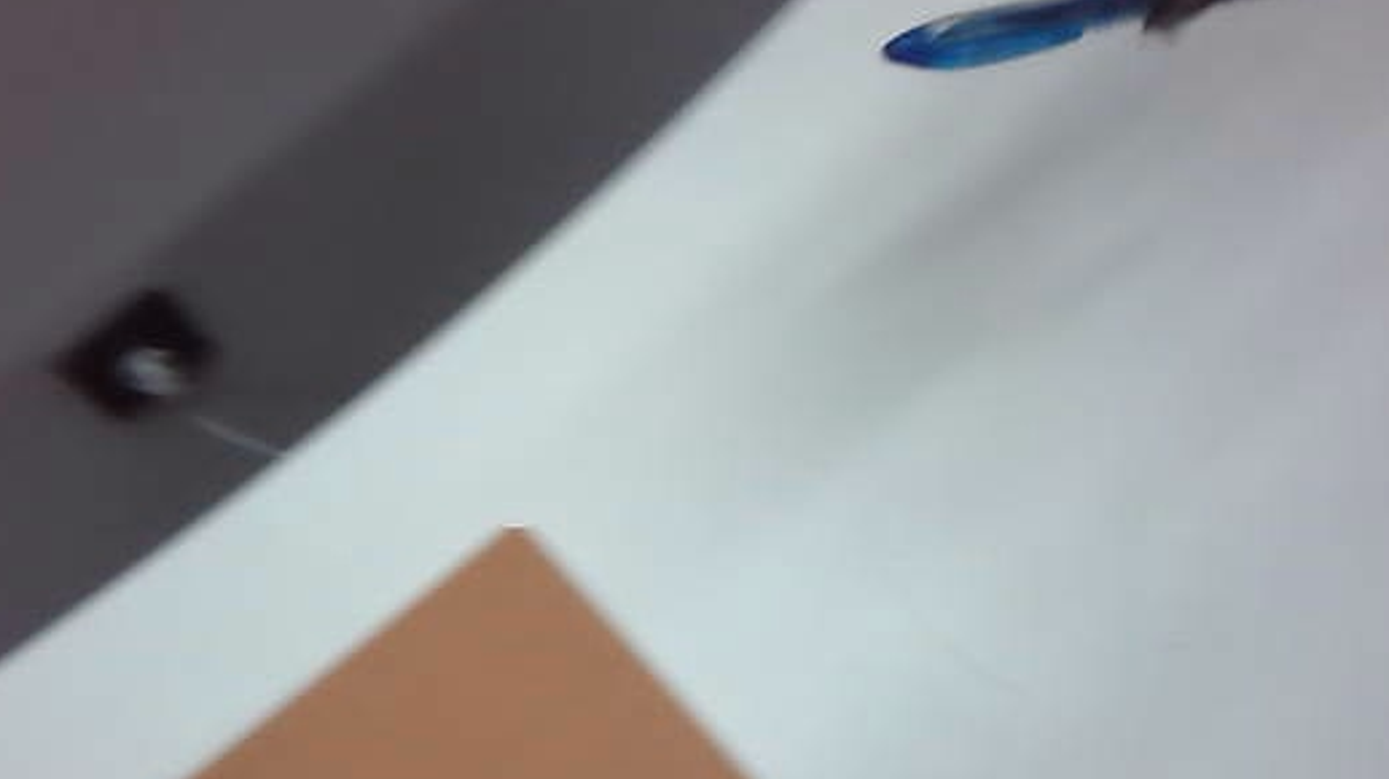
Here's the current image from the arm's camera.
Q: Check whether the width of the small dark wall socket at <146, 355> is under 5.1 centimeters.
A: No
